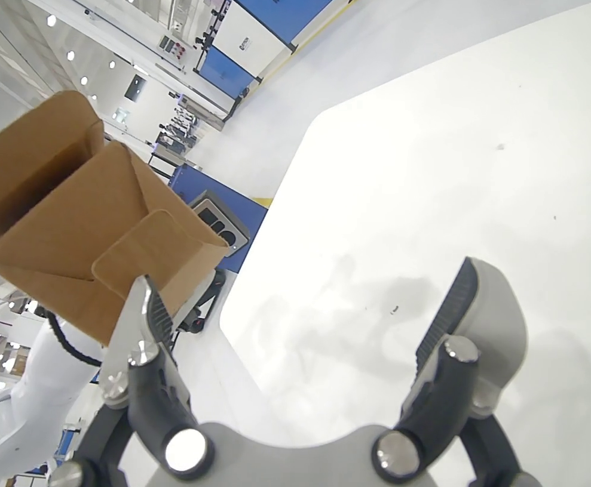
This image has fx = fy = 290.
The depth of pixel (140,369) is 3 in.
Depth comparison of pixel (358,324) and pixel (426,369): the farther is pixel (358,324).
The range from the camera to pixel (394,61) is 73 in.
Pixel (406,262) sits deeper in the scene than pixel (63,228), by 8 in.
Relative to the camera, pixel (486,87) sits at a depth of 14 in.
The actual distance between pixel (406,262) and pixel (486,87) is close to 9 in.
